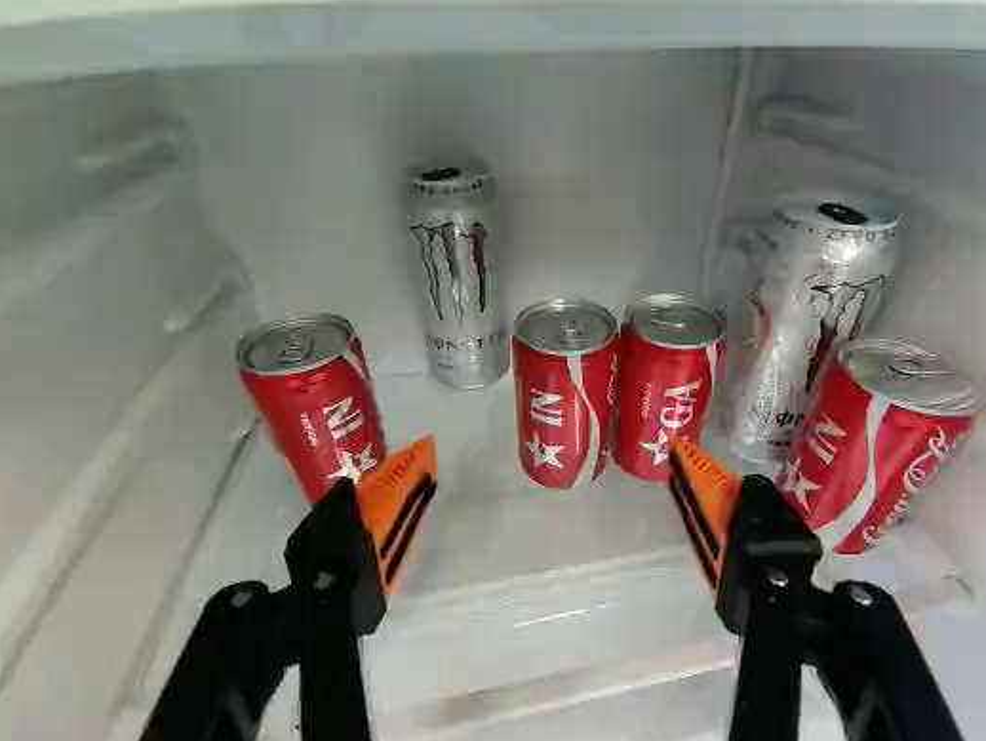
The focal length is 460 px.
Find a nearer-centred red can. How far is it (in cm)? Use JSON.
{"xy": [566, 402], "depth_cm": 23.6}
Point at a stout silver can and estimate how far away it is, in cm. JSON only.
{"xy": [811, 320], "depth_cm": 22.6}
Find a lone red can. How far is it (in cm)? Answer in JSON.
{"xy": [313, 406], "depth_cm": 22.0}
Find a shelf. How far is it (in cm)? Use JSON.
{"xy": [539, 610], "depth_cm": 22.4}
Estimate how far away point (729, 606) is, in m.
0.125
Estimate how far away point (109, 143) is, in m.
0.214
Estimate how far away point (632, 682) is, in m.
0.196
